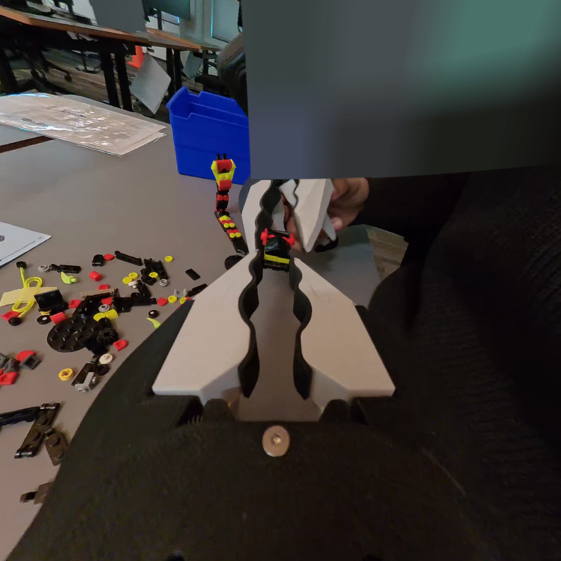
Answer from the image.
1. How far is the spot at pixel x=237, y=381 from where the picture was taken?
2.7 in
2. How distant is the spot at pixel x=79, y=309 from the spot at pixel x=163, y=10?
253.1 in
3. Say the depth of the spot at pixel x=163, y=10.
161.9 in
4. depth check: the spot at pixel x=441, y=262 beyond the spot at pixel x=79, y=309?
Yes
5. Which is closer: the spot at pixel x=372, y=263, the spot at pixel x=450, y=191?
The spot at pixel x=450, y=191
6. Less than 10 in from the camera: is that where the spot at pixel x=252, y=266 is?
Yes
